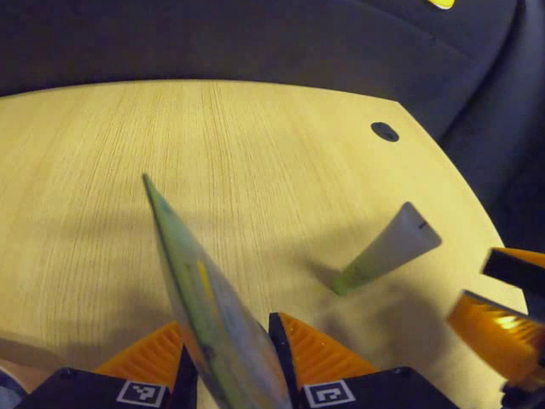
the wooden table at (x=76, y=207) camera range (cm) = 22.7
